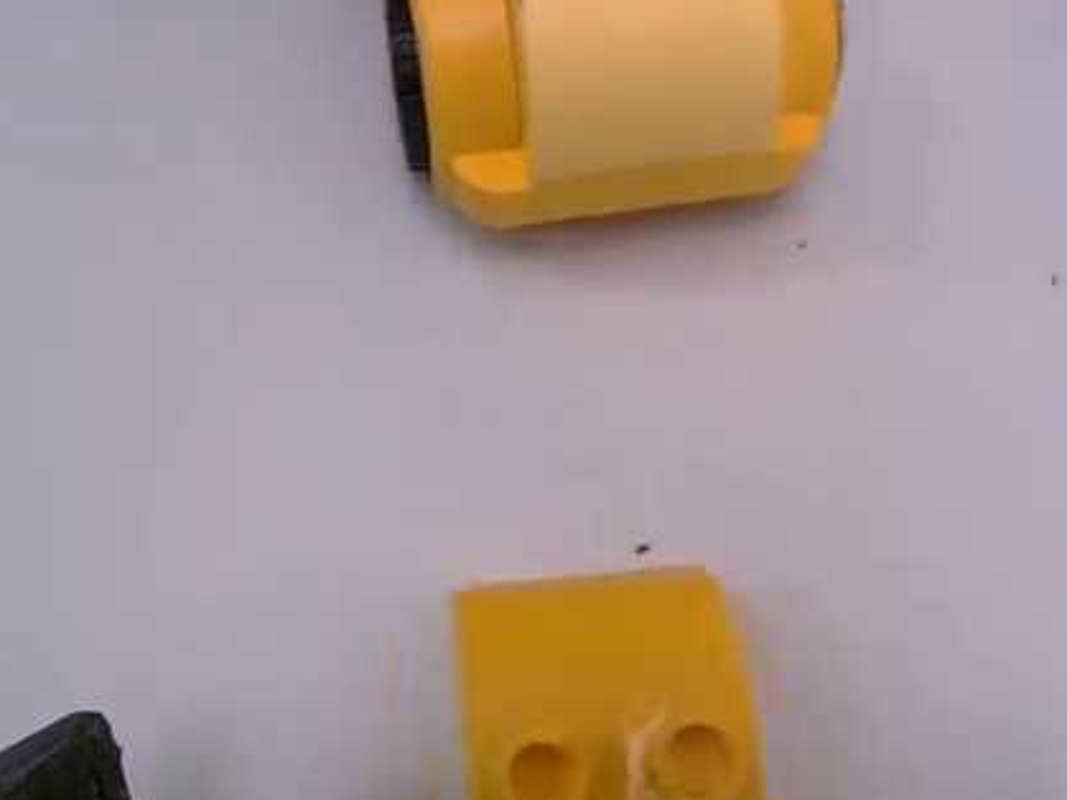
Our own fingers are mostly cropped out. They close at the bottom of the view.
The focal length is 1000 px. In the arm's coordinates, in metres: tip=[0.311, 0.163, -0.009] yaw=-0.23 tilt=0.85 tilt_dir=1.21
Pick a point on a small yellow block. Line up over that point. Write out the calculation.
Small yellow block: pixel (617, 668)
Going straight down, the gripper lands at: (606, 767)
Error right in the picture: about 0.001 m
Error up in the picture: about 0.009 m
Picture right, in the arm's axes = (cos(yaw), sin(yaw)) = (cos(-0.23), sin(-0.23)) = (0.974, -0.228)
Picture up, in the arm's axes = (-sin(yaw), cos(yaw)) = (0.228, 0.974)
Move = error right * picture right + error up * picture up = 0.001 * (0.974, -0.228) + 0.009 * (0.228, 0.974) = (0.003, 0.009) m
Goal = tip + move = (0.311, 0.163) + (0.003, 0.009) = (0.314, 0.172) m
Length of the move = sqrt(0.003^2 + 0.009^2) = 0.009 m
Lined up before moving (within 0.02 m)? 0.009 < 0.02, so yes
